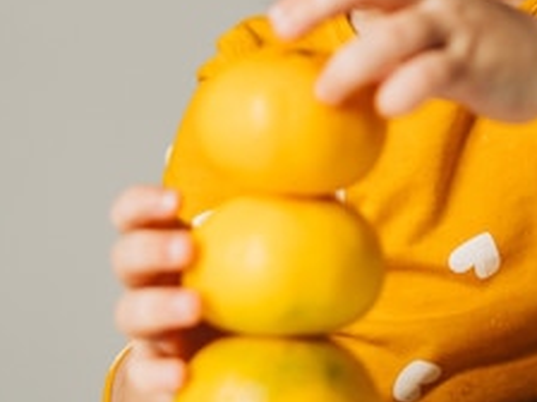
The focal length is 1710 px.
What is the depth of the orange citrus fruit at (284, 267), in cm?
63.7
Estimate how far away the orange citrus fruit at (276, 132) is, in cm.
64.0
